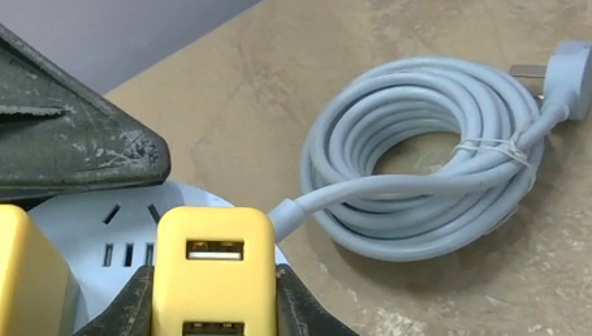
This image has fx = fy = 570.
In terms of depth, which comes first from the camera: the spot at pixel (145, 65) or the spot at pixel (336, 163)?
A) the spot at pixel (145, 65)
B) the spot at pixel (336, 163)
B
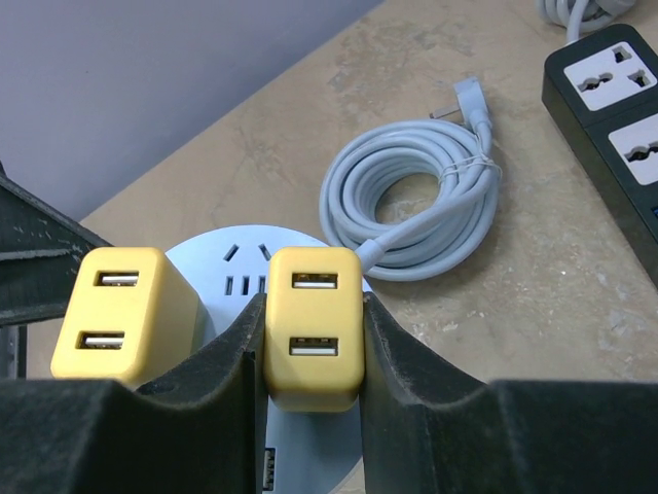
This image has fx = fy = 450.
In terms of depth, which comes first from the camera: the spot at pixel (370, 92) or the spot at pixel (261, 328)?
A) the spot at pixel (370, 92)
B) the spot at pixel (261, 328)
B
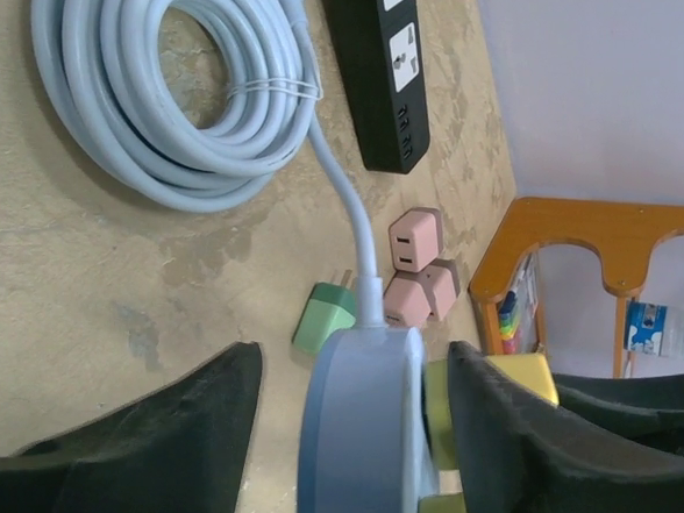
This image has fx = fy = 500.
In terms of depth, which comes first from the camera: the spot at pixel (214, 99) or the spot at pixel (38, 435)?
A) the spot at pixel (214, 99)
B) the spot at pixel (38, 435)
B
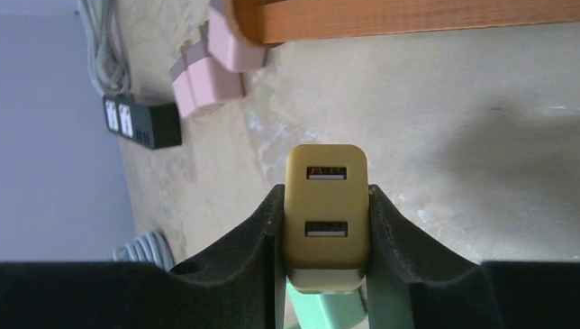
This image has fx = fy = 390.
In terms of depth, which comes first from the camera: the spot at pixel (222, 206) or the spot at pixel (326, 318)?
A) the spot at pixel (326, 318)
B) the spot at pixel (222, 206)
A
